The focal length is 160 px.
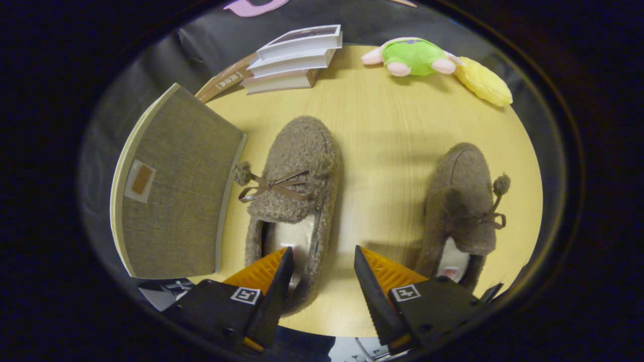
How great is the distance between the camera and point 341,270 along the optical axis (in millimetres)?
172

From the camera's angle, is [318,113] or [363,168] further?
[318,113]

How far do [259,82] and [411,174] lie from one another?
354mm

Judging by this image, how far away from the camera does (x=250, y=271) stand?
3.60 inches

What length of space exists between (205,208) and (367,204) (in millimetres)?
224

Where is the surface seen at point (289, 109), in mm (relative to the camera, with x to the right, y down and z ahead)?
(-68, -161, 260)

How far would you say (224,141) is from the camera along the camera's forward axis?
21.0 cm

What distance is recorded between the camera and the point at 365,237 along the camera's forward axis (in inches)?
7.06

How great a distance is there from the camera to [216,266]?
199 millimetres

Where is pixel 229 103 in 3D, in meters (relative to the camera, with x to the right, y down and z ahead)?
(-0.241, -0.239, 0.306)

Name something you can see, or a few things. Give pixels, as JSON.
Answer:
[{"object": "storage box", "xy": [176, 186]}]

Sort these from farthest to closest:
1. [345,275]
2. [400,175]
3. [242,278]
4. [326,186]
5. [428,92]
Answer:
[428,92]
[400,175]
[345,275]
[326,186]
[242,278]

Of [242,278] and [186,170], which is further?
[186,170]

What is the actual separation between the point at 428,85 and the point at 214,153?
0.426 meters

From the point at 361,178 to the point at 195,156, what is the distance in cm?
21.9

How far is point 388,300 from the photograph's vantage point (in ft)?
0.201

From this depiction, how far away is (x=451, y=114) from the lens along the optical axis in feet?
0.674

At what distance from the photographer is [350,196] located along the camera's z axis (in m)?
0.196
